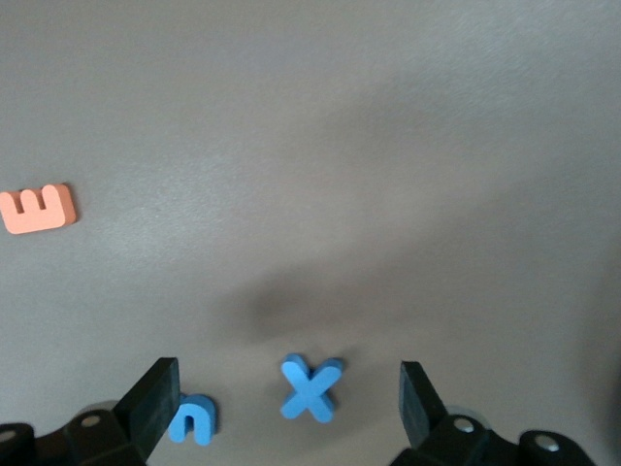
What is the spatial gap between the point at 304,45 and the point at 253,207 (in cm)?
7.5

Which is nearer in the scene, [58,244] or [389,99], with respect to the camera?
[389,99]

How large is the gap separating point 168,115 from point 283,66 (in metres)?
0.058

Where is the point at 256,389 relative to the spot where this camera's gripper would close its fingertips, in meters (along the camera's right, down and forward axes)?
(-0.020, 0.018, 0.033)

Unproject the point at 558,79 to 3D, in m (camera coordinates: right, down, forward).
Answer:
(0.106, -0.068, 0.161)

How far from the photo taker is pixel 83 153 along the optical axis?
0.585 feet

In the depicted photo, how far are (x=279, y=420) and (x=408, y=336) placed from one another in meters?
0.082

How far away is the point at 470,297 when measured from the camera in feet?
0.595

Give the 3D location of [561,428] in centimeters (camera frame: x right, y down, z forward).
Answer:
(12.7, 9.8, 19.2)

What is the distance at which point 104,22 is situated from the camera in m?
0.167

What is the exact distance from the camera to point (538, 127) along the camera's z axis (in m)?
0.165

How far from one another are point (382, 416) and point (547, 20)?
0.199 metres

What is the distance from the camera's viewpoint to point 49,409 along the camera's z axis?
0.206m

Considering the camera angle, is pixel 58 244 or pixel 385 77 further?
pixel 58 244

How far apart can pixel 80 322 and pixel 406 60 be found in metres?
0.206

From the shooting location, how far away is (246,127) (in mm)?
172

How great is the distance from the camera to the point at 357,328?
7.38 inches

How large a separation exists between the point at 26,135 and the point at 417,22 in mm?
188

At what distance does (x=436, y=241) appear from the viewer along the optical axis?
177 mm

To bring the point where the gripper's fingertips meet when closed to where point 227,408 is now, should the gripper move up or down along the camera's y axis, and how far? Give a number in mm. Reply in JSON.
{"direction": "down", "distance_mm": 29}

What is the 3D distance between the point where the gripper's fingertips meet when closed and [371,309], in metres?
0.051

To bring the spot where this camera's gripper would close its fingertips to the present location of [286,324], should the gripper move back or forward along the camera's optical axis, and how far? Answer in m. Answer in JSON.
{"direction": "forward", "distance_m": 0.025}

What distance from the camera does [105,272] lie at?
0.620 feet

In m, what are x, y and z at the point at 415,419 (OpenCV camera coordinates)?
(0.034, 0.062, 0.126)
